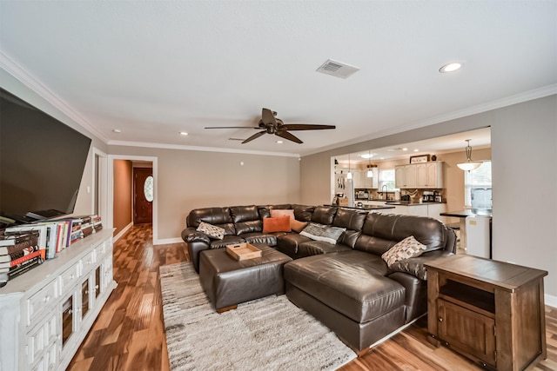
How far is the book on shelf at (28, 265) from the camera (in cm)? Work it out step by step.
Opposite edges: (8, 272), (43, 255)
Actual span ≈ 26.0 cm
Apparent span = √((43 - 8)² + (272 - 255)²) = 39 px
Focal length ≈ 220 px
Distance from the camera = focal length × actual span / apparent span = 220 × 26.0 / 39 = 146.7 cm
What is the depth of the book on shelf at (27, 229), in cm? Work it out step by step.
Opposite edges: (6, 228), (45, 245)
Actual span ≈ 32.0 cm
Apparent span = √((45 - 6)² + (245 - 228)²) = 43 px
Distance from the camera = focal length × actual span / apparent span = 220 × 32.0 / 43 = 163.7 cm
